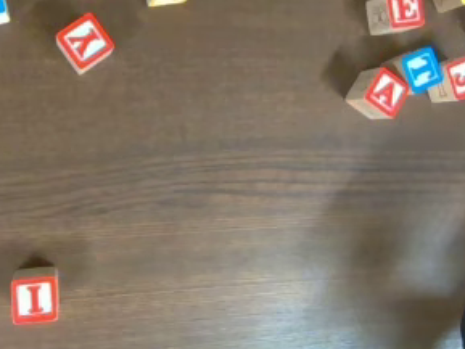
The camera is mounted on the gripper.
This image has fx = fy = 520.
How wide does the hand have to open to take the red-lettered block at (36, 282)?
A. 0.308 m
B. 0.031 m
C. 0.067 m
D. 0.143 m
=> B. 0.031 m
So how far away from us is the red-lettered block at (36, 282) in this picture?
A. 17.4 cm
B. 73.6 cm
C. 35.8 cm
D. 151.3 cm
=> C. 35.8 cm
